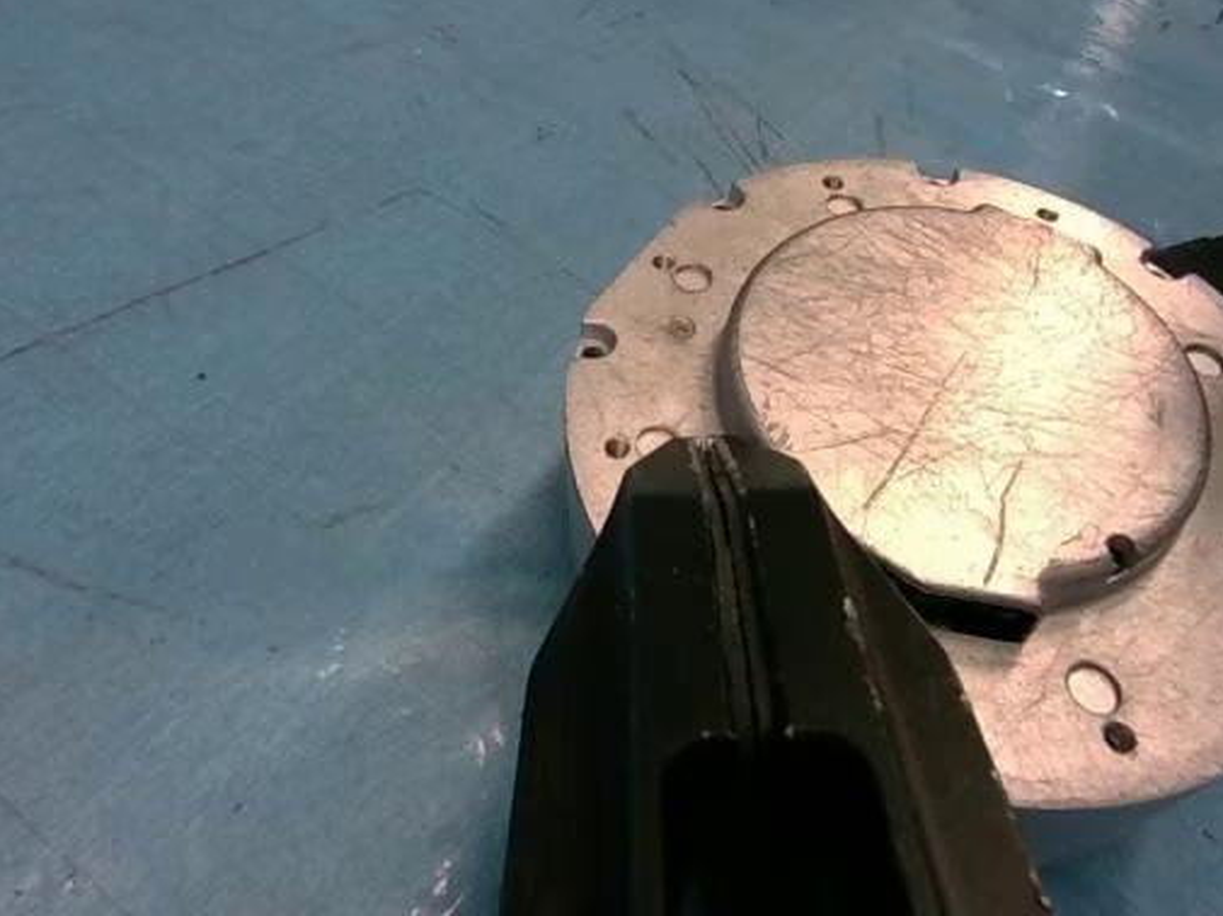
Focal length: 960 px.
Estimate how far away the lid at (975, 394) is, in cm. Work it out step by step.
Real span ~ 5.6 cm
Edges: (809, 228), (1136, 555)
Span in the image = sqrt((1136 - 809)**2 + (555 - 228)**2) = 462 px
Distance from the camera = focal length * real span / span in the image = 960 * 5.6 / 462 = 11.6 cm
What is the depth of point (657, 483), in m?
0.087
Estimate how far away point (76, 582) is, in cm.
12.0
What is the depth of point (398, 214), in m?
0.179
